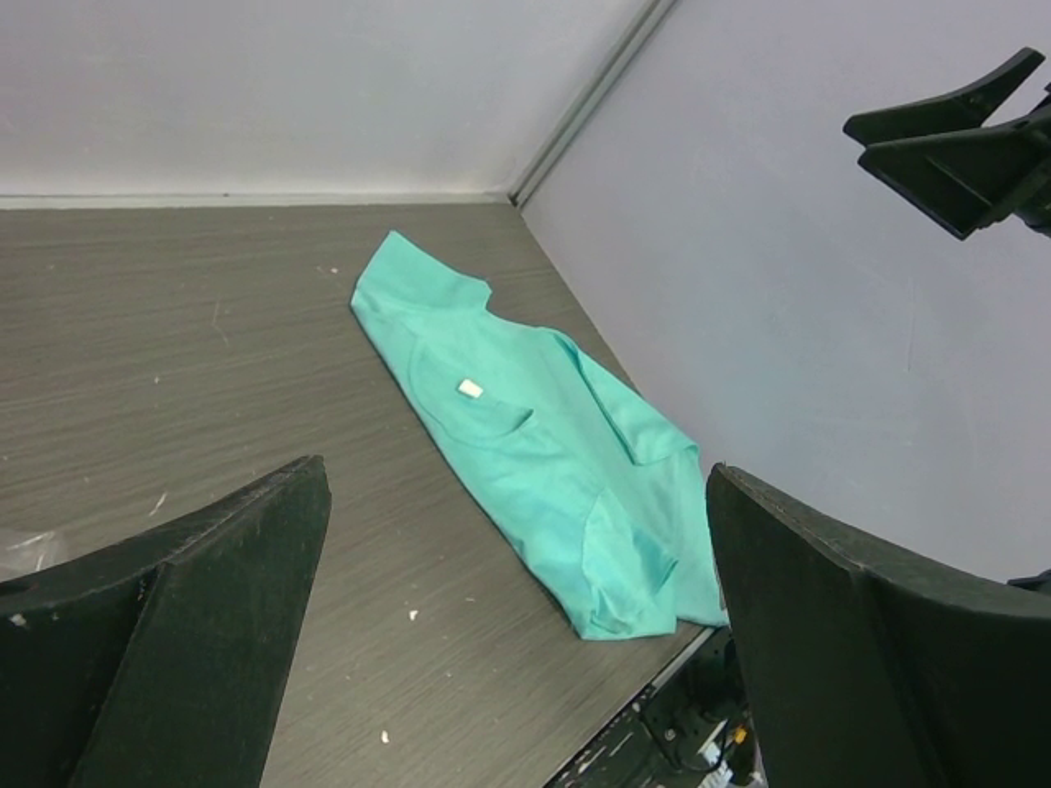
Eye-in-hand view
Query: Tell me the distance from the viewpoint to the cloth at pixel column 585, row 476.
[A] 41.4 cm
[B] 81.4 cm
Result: [B] 81.4 cm
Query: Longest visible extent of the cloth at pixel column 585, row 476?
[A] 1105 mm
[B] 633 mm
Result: [B] 633 mm
